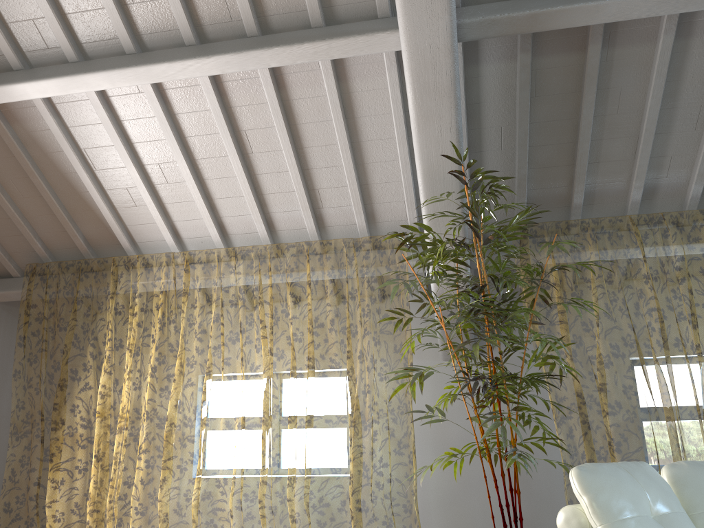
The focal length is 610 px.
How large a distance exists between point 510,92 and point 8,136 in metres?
3.74

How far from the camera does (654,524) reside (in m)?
2.08

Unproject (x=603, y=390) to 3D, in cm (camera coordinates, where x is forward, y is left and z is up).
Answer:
(1392, -574, -290)

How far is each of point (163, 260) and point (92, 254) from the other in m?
7.06

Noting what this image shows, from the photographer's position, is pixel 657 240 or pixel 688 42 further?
pixel 657 240

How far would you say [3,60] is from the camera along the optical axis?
14.0ft

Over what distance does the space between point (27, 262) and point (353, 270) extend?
23.4ft

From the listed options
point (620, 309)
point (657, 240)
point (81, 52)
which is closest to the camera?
point (81, 52)

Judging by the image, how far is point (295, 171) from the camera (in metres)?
4.70

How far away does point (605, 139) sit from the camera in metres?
4.38

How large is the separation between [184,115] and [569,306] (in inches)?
316

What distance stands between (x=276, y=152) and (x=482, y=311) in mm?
2120

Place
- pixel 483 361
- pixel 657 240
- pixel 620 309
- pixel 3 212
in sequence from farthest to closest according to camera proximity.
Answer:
pixel 620 309, pixel 657 240, pixel 3 212, pixel 483 361

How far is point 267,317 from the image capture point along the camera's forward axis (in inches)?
517

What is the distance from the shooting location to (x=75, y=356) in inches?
580

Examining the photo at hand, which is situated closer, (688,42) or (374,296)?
(688,42)

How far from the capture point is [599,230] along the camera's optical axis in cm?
1036

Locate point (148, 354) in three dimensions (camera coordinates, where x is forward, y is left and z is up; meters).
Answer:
(14.22, 4.74, -2.11)

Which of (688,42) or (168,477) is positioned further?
(168,477)

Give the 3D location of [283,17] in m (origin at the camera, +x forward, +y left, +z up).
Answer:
(3.90, 0.44, 1.58)

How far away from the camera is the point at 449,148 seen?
3842 millimetres

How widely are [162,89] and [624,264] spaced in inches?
326

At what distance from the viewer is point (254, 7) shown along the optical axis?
3.86 meters
